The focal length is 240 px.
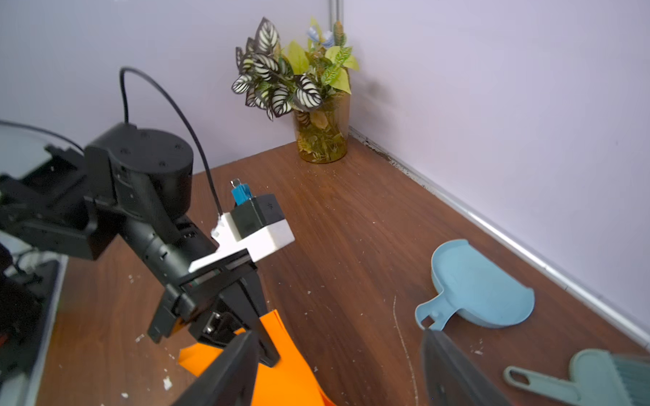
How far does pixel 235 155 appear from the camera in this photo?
2.429 feet

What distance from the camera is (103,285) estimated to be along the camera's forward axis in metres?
0.455

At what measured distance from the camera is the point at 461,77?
0.441m

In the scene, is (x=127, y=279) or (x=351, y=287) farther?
(x=127, y=279)

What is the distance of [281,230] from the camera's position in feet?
0.720

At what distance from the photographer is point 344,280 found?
16.62 inches

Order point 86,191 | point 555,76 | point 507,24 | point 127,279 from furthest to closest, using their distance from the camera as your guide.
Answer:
point 127,279, point 507,24, point 555,76, point 86,191

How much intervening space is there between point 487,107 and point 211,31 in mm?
608

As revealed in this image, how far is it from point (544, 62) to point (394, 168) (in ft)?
1.183

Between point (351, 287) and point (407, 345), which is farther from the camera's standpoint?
point (351, 287)

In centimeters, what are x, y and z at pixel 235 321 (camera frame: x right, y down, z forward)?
(-8.3, 10.3, 22.7)

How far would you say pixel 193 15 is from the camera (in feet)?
1.804

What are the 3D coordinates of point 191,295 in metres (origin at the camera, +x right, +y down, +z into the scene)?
(-0.114, 0.074, 0.209)

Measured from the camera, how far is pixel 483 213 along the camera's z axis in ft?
1.611

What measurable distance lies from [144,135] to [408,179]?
0.545m

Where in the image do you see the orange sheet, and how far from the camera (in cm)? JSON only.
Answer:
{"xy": [284, 368], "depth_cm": 22.7}

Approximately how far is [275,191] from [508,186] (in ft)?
1.630

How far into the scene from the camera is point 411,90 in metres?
0.548
